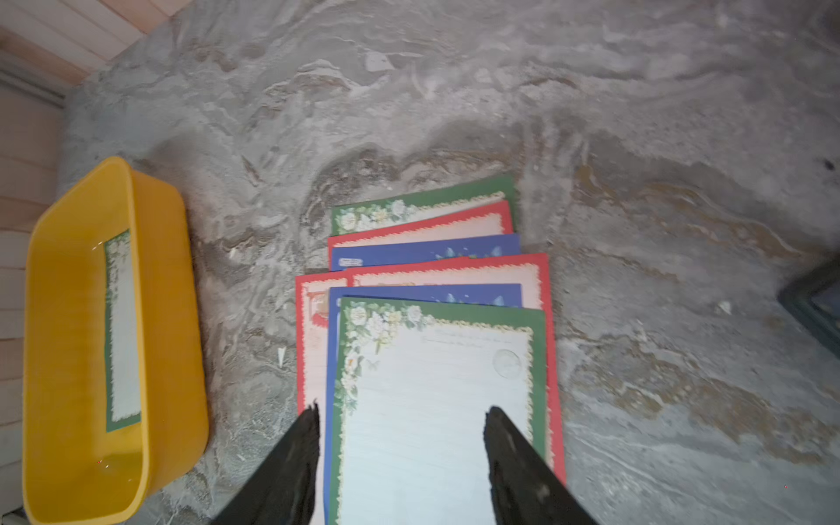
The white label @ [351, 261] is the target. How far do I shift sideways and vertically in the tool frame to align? Left by 0.052 m / down by 0.039 m.
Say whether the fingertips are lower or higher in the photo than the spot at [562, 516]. Higher.
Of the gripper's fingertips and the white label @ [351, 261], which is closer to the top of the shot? The white label @ [351, 261].
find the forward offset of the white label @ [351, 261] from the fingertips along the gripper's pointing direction ~0.185 m.
